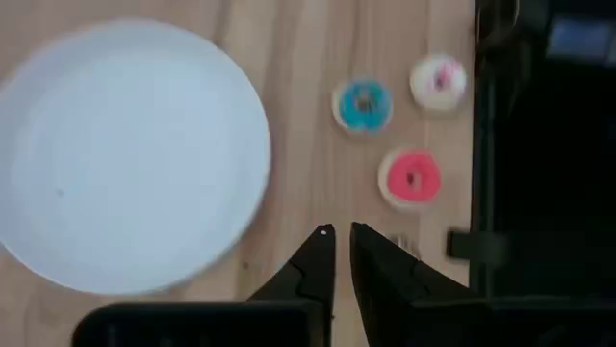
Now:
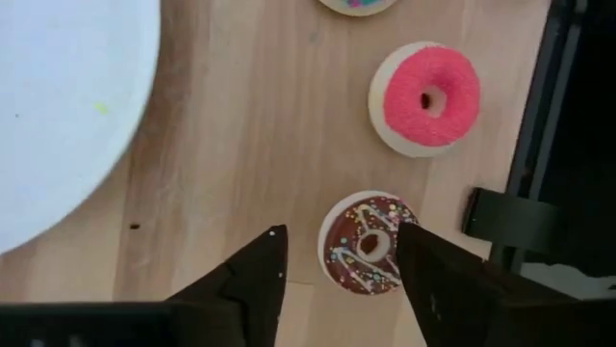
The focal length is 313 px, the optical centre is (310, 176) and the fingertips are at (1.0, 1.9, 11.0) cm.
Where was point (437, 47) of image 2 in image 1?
[411, 152]
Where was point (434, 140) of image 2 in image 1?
[418, 201]
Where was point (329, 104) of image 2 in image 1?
[355, 184]
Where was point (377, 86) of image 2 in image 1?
[382, 173]
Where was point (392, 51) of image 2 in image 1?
[387, 152]
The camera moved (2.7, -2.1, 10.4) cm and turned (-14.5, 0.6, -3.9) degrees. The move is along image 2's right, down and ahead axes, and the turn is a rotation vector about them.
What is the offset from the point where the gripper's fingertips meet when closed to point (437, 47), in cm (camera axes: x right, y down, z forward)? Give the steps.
Match in image 1: (411, 152)
Lens distortion: small, but the parallax is too slight for a reliable depth
Estimated depth ≈ 13.6 cm
Right of the camera = (x − centre x) × depth / focal length = (437 − 310) × 13.6 / 313 = 5.5 cm
Down from the camera = (y − centre y) × depth / focal length = (47 − 176) × 13.6 / 313 = -5.6 cm
From the fingertips = (right, down, depth) − fingertips = (5.5, -5.6, 13.6) − (1.0, 1.9, 11.0) = (4.5, -7.5, 2.6) cm
Would closing now pinch that exact spot? no
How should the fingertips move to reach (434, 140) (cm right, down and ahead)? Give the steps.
Match in image 1: (418, 201)
Lens distortion: small
Corrected for the turn = (418, 201) rotated by (14.5, -0.6, 3.9) degrees = (416, 129)
Shift in x = 416 − 434 = -18 px
Pixels from centre = 416 − 310 = 106 px
Depth = (focal length × move right − pixels from centre × move ahead) / shift = (313 × 2.7 − 106 × 10.4) / (-18) = (845.1 − 1102.4) / (-18) = -257.3 / (-18) = 14.3 cm
Right of the camera = (x − centre x) × depth / focal length = (434 − 310) × 14.3 / 313 = 5.7 cm
Down from the camera = (y − centre y) × depth / focal length = (140 − 176) × 14.3 / 313 = -1.6 cm
From the fingertips = (right, down, depth) − fingertips = (5.7, -1.6, 14.3) − (1.0, 1.9, 11.0) = (4.7, -3.5, 3.3) cm
Would closing now pinch that exact spot? no
